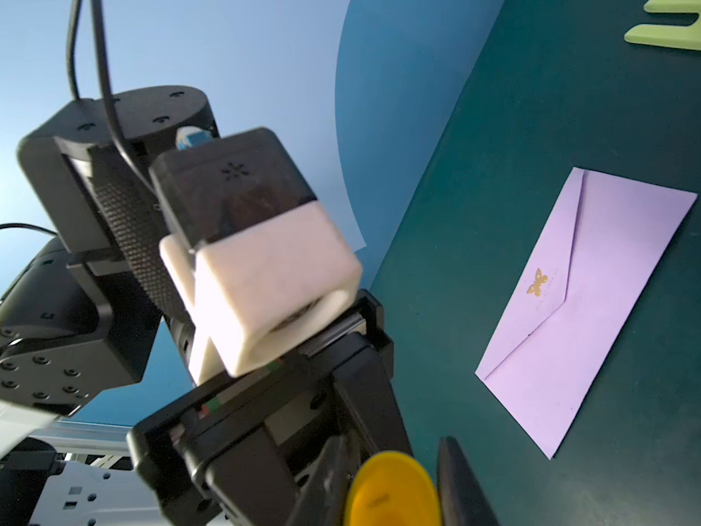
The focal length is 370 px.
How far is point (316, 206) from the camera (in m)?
0.083
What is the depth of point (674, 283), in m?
0.267
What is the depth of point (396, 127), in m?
0.587
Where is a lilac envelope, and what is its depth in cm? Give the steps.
Location: (611, 224)
Edges: (523, 271), (622, 325)
Size in pixels = sqrt((622 - 523)^2 + (325 - 271)^2) = 113 px
Actual size: about 10.2 cm
Depth = focal length * actual size / size in pixels = 370 * 10.2 / 113 = 33.4 cm
